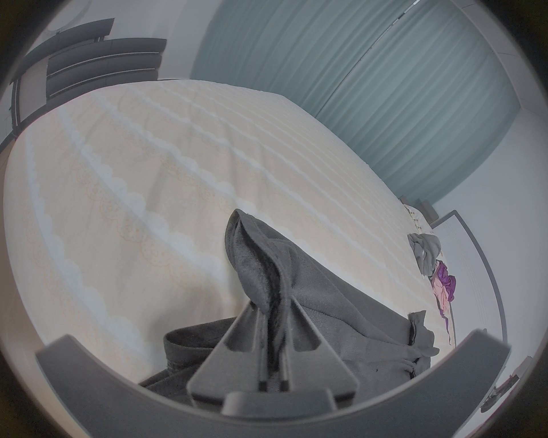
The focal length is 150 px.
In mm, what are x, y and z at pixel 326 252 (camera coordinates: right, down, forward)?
(72, 45, 190)

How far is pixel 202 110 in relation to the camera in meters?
0.237

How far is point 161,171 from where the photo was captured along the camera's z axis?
0.127m

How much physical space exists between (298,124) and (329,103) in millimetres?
992

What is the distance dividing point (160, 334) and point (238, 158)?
21.3 centimetres

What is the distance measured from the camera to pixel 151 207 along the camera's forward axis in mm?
106

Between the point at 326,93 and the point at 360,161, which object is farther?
the point at 326,93

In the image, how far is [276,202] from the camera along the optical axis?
0.192 meters

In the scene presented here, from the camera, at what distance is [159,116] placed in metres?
0.169

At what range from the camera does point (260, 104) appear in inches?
17.84

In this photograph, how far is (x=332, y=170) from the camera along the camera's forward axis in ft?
1.286

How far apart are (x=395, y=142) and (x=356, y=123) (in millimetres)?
430

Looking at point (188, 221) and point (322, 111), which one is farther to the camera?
point (322, 111)

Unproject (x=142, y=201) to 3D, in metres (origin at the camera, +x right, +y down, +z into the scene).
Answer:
(-0.115, -0.016, 0.103)

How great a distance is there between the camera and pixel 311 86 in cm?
106.2

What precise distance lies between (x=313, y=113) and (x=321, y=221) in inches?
57.91

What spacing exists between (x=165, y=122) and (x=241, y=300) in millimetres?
262

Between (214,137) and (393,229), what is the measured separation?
0.609 m

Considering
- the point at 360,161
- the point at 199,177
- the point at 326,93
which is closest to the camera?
the point at 199,177

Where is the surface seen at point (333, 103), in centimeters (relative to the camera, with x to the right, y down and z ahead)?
(55.5, -107.6, 110.1)

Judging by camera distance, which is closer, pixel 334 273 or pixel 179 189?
pixel 179 189

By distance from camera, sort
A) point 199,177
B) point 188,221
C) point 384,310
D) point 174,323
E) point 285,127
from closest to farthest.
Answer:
1. point 174,323
2. point 188,221
3. point 199,177
4. point 384,310
5. point 285,127

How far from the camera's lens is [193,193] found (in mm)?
136
